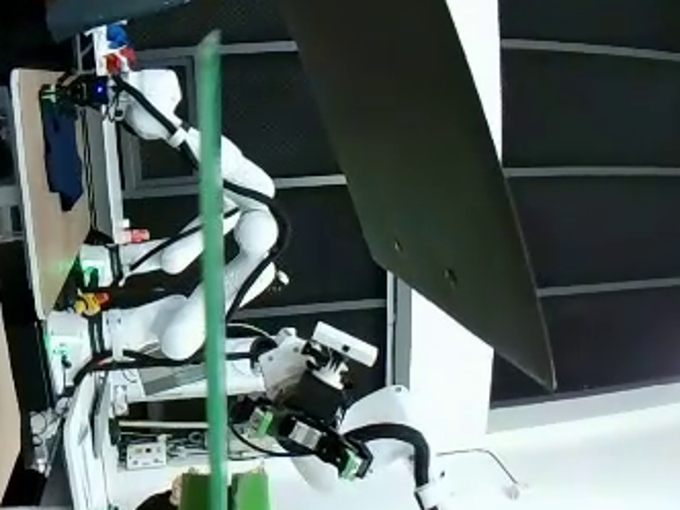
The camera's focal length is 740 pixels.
depth to point (308, 146):
4.79m.
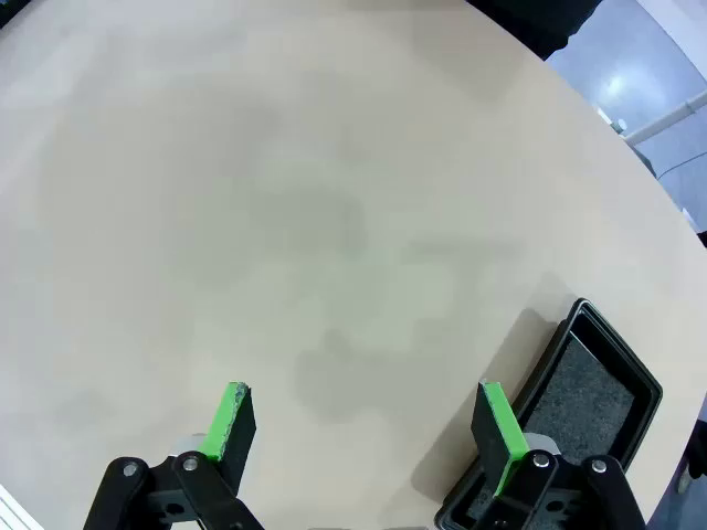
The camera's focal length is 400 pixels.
depth to the black shallow tray near (574, 410):
0.26m.
